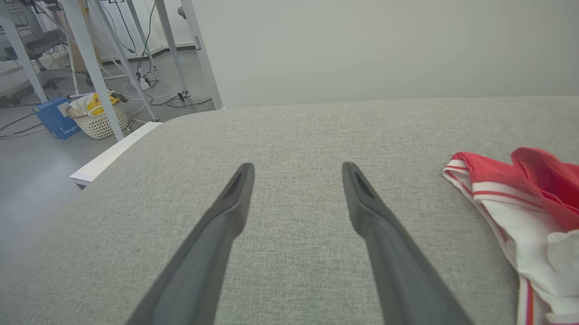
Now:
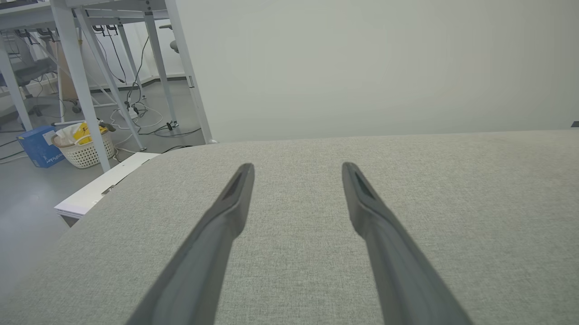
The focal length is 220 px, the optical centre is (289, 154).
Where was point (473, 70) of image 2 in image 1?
[520, 24]
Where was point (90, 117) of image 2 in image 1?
[100, 88]
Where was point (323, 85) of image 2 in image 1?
[343, 43]
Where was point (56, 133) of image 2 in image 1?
[70, 105]
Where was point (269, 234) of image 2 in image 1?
[284, 204]
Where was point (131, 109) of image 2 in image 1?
[142, 80]
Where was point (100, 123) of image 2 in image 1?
[112, 94]
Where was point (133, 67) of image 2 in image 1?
[142, 36]
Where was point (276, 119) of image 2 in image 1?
[290, 84]
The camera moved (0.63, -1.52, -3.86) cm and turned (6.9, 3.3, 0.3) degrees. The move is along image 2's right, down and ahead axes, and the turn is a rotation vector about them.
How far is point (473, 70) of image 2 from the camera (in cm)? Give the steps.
Same point in image 1: (520, 24)
Lens distortion: too large to triangulate
Depth: about 56.6 cm
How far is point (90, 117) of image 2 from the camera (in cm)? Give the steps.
Same point in image 1: (100, 88)
Lens distortion: too large to triangulate
Depth: about 90.2 cm
